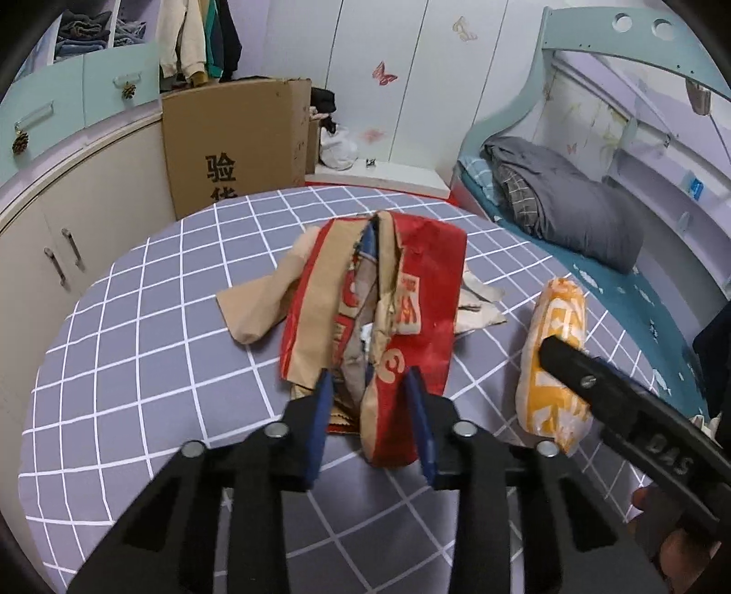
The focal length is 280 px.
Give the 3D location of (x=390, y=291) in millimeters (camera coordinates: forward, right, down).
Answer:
(108, 9, -5)

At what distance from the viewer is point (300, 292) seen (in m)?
0.13

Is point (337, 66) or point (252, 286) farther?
point (337, 66)

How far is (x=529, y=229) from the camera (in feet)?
3.09

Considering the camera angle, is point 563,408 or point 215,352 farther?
point 215,352

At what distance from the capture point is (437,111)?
3.881 ft

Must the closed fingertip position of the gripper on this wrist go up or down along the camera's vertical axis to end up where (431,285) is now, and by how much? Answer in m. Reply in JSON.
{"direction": "up", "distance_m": 0.043}

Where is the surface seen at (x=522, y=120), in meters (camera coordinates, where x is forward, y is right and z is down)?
(1.146, 0.873, -1.038)

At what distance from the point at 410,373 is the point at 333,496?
69 millimetres

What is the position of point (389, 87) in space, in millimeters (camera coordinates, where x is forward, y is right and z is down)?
(1096, 111, -1094)

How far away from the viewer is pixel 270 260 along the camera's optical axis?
0.696 ft

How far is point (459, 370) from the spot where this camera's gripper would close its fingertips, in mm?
69

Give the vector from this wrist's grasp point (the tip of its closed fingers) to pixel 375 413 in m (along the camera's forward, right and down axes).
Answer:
(-0.027, 0.003, 0.007)

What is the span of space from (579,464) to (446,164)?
1598mm

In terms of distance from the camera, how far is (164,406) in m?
0.12

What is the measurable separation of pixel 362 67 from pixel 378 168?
56.2cm

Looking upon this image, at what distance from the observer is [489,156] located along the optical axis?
47.69 inches

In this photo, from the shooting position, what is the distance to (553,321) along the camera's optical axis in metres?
0.15

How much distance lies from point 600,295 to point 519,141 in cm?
90.1

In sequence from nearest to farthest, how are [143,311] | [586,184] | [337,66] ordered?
[143,311], [586,184], [337,66]

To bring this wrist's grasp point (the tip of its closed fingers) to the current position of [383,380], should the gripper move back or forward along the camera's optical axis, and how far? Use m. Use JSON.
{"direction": "back", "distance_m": 0.024}

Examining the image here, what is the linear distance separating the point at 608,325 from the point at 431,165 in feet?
4.73

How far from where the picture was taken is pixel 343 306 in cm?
11.2

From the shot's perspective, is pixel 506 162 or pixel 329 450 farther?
pixel 506 162

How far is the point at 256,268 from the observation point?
20.3 centimetres

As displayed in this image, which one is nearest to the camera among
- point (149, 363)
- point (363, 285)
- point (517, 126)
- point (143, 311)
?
point (363, 285)

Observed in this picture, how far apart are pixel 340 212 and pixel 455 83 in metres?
1.38
